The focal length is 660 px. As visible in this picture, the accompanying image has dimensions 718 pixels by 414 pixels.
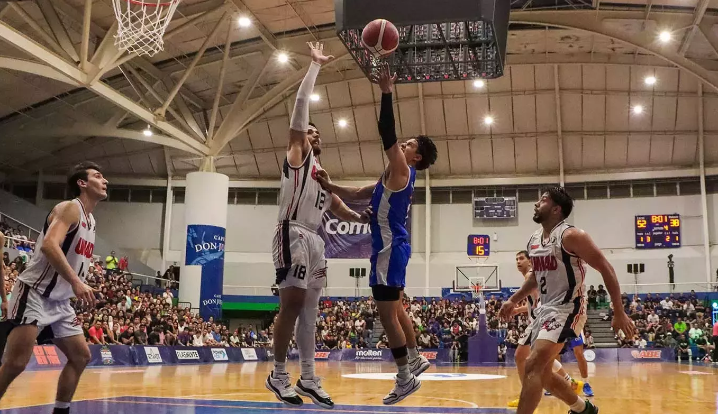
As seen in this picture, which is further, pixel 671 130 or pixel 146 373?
pixel 671 130

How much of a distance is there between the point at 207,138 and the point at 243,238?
10764mm

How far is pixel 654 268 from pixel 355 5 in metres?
28.2

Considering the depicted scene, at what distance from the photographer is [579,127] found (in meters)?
32.1

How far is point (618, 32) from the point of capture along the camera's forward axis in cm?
2255

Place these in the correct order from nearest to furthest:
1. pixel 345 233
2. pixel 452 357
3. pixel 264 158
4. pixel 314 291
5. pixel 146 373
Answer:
pixel 314 291 < pixel 146 373 < pixel 452 357 < pixel 345 233 < pixel 264 158

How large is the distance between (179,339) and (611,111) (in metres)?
22.1

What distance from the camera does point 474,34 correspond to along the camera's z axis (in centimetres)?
1109

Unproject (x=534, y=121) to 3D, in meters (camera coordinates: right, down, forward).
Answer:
(8.57, -4.18, 32.06)

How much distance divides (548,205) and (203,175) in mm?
22107

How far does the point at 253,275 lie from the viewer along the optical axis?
118ft

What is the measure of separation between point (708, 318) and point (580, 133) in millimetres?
10224

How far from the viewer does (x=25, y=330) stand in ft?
16.2

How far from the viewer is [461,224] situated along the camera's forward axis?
35565 millimetres

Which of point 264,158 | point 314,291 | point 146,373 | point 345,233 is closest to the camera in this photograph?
point 314,291

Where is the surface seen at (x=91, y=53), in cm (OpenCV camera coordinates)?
(-997, -571, 2448)

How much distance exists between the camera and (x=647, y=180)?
111 feet

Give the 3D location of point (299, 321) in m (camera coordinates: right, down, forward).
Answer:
(-0.51, 0.98, 5.65)

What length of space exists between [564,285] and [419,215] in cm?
3052

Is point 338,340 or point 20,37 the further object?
point 338,340

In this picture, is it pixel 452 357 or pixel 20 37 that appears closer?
pixel 20 37

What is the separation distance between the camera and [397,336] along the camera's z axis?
5.64 metres

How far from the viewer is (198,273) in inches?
1011
